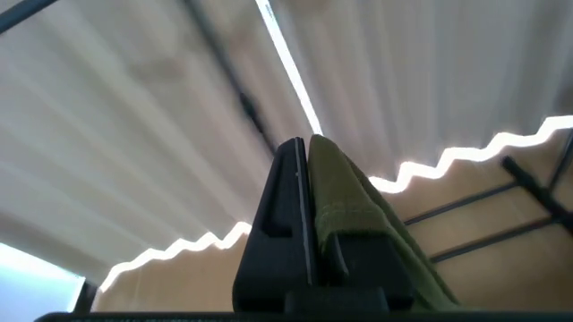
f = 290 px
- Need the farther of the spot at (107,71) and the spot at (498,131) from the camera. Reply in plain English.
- In terms of distance to the camera, between the spot at (107,71) and the spot at (498,131) the larger belongs to the spot at (498,131).
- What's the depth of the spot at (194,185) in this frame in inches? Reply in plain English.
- Relative to the camera, the spot at (194,185) sits at a depth of 44.2 inches.
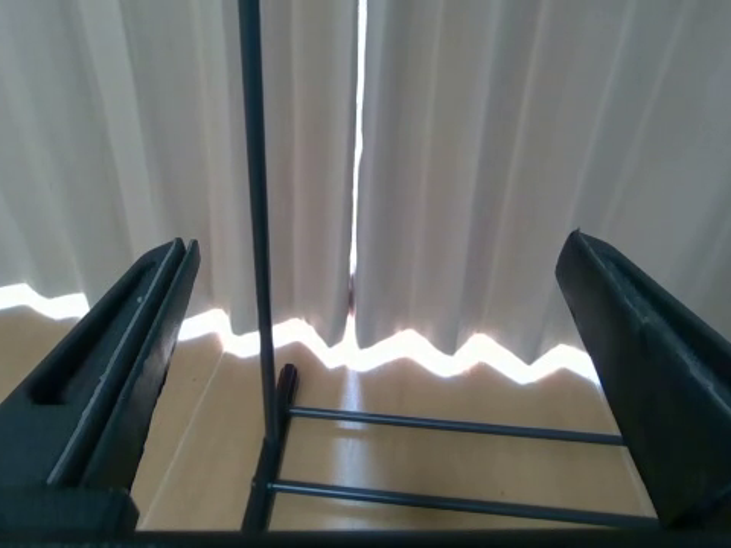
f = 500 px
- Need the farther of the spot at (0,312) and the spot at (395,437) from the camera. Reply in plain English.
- In terms of distance to the camera, between the spot at (0,312) and the spot at (395,437) the larger belongs to the spot at (0,312).
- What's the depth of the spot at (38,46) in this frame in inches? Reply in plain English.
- Relative to the camera, the spot at (38,46) sits at a depth of 32.5 inches.
